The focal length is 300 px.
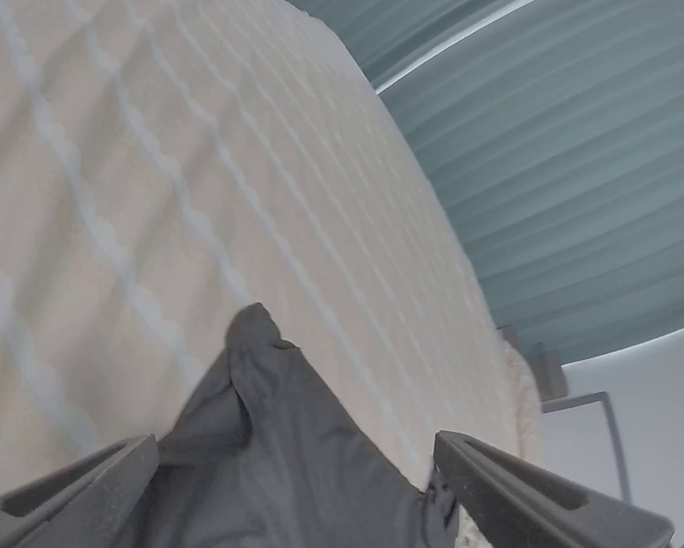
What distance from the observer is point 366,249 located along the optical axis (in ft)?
1.458

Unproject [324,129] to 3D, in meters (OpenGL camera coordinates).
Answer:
(-0.025, 0.243, -0.487)

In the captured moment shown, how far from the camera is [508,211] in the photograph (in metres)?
1.362

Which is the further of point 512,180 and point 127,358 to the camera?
point 512,180

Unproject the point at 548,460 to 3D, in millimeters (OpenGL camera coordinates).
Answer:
(978, -817, -1115)

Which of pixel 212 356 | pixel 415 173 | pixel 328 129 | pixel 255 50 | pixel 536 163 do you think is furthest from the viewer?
pixel 536 163

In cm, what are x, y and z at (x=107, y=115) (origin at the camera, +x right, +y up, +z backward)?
(-17.3, 12.5, -17.3)

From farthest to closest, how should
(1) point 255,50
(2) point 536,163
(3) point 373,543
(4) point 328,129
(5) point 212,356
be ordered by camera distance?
1. (2) point 536,163
2. (4) point 328,129
3. (1) point 255,50
4. (3) point 373,543
5. (5) point 212,356

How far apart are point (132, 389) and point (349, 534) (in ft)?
0.769

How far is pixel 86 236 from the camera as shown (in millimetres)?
141

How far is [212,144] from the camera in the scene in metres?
0.259

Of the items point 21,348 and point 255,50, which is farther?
point 255,50

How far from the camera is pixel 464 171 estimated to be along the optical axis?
1352 mm

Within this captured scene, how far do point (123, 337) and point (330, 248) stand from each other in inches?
10.06

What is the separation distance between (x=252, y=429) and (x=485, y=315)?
1113mm

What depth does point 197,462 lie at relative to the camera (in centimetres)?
14.7

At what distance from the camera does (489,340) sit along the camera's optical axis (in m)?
1.039

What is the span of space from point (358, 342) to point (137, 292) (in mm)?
242

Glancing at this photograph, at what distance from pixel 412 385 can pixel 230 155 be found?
14.97 inches

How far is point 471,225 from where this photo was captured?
1.457 m

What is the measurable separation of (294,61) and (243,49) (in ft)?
0.540

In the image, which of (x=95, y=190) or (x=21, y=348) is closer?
(x=21, y=348)

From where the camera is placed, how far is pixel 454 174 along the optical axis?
1.375 metres
